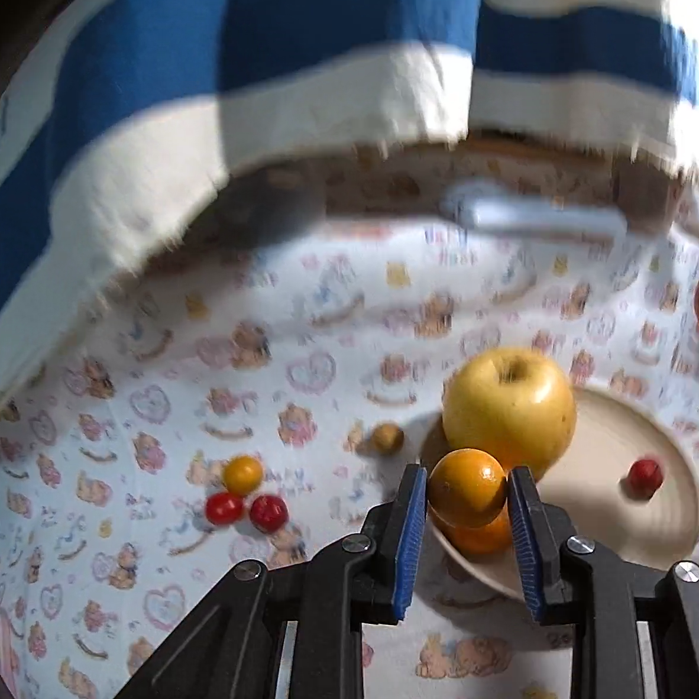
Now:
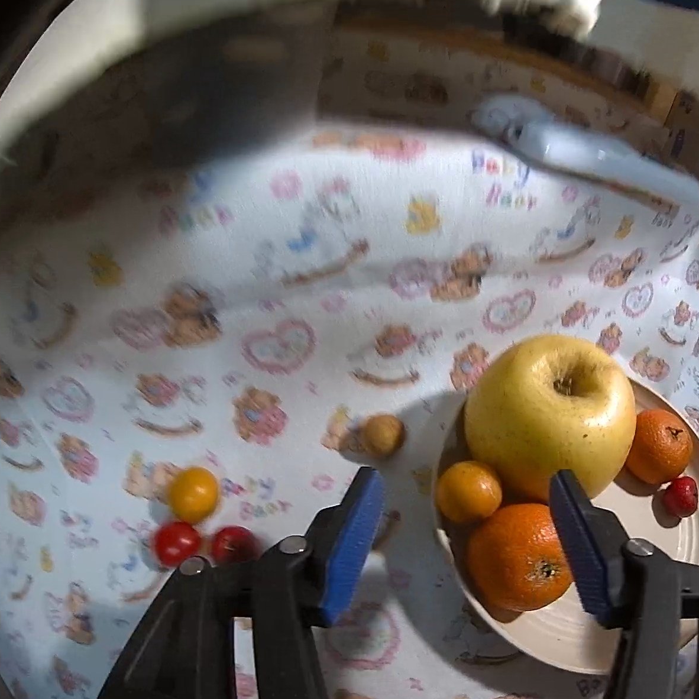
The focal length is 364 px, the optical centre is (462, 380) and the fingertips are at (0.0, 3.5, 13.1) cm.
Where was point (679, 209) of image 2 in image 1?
[612, 242]
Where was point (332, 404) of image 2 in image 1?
[350, 417]
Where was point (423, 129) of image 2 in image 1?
[397, 217]
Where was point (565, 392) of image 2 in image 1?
[508, 382]
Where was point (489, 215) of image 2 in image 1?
[443, 271]
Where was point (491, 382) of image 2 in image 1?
[453, 383]
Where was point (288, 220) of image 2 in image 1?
[313, 282]
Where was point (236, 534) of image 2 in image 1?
[273, 502]
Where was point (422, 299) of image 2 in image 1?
[409, 336]
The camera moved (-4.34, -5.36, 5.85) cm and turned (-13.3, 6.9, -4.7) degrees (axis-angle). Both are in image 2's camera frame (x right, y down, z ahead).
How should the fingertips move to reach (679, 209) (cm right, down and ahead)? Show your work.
Same point in image 1: (612, 242)
Lens distortion: too large to triangulate
Depth ≈ 20.6 cm
Right of the camera ≈ 15.5 cm
Down from the camera ≈ -12.4 cm
Offset = (right, down, depth) − fingertips = (15.5, -12.4, 20.6) − (0.0, 3.5, 13.1) = (15.5, -15.9, 7.5) cm
Between the fingers? no
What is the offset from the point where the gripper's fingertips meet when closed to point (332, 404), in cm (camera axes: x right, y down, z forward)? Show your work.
Same point in image 1: (350, 417)
Lens distortion: small
Corrected for the turn = (350, 417) rotated by (13.3, -6.9, 4.7) degrees = (300, 320)
Parallax in y = 320 − 404 = -84 px
Pixels from centre = 320 − 380 = -60 px
Depth = (focal length × move down − pixels from centre × move ahead) / parallax = (364 × (-5.36) − (-60) × 5.85) / (-84) = (-1951.04 − (-351)) / (-84) = -1600.04 / (-84) = 19.0 cm
Right of the camera ≈ -7.1 cm
Down from the camera ≈ 1.3 cm
Offset = (right, down, depth) − fingertips = (-7.1, 1.3, 19.0) − (0.0, 3.5, 13.1) = (-7.1, -2.2, 5.9) cm
Between the fingers? no
